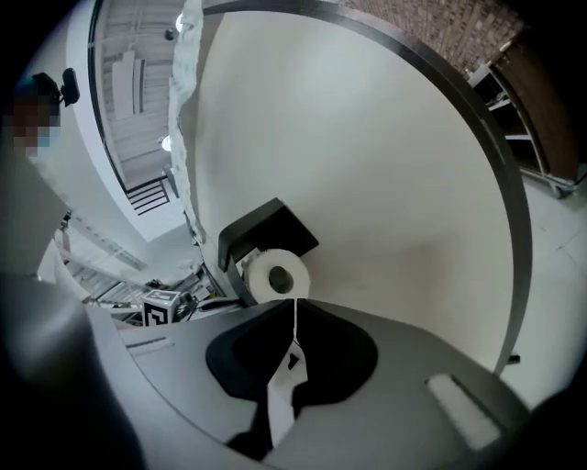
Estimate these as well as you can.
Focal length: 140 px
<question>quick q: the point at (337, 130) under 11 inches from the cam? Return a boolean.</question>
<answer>True</answer>
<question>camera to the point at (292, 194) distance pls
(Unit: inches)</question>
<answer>Approximately 7.5 inches.</answer>
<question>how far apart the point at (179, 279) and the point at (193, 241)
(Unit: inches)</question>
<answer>Approximately 79.2 inches.</answer>
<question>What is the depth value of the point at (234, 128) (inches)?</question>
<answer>Approximately 7.8 inches.</answer>
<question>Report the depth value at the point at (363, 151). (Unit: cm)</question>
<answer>Approximately 11.2 centimetres.</answer>
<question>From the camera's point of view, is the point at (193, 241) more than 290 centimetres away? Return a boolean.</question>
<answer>False</answer>
